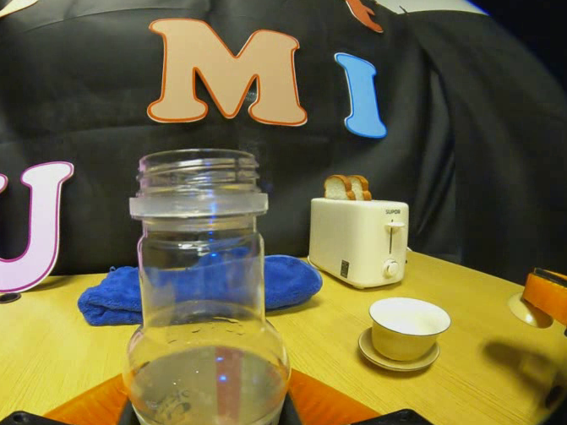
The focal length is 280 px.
<question>Depth reading at the spot at column 171, row 194? Report lengths in inches.</question>
<answer>2.8 in</answer>
<question>What is the true 3D distance from the spot at column 302, row 71 to the spot at column 201, row 310? Report lengths in inches.</question>
<answer>26.9 in</answer>
<question>ok so the spot at column 201, row 310 and the spot at column 302, row 71, which one is further away from the camera in this shot</question>
<answer>The spot at column 302, row 71</answer>
<question>please estimate depth for the spot at column 197, row 367
Report lengths in inches.</question>
<answer>2.7 in</answer>
<question>Give me the depth of the spot at column 149, row 79. Report lengths in inches.</question>
<answer>17.5 in</answer>
<question>Estimate how far the spot at column 277, row 296 lies from the spot at column 372, row 349 in the physical scene. Report lengths in inches.</question>
<answer>6.2 in</answer>
